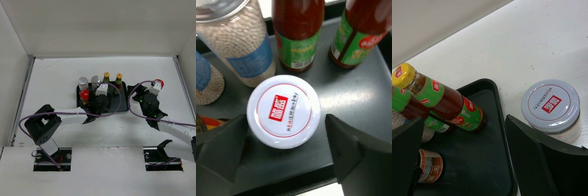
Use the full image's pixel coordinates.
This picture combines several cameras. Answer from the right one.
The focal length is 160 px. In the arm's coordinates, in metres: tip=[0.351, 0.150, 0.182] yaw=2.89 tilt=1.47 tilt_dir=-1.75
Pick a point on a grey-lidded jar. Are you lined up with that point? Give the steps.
Grey-lidded jar: at (550, 107)
Where the gripper would land if lowered vertically: (520, 155)
Gap right in the picture ≈ 0.070 m
Gap up in the picture ≈ 0.023 m
Picture right, in the arm's axes = (cos(yaw), sin(yaw)) = (cos(2.89), sin(2.89)) = (-0.969, 0.249)
Picture up, in the arm's axes = (-sin(yaw), cos(yaw)) = (-0.249, -0.969)
Move = gap right * picture right + gap up * picture up = 0.070 * (-0.969, 0.249) + 0.023 * (-0.249, -0.969) = (-0.074, -0.005) m
New position = tip + move = (0.351, 0.150) + (-0.074, -0.005) = (0.277, 0.145) m
Distance to move = sqrt((-0.074)^2 + (-0.005)^2) = 0.074 m
Lined up (within 0.02 m)? 0.074 >= 0.02, so no
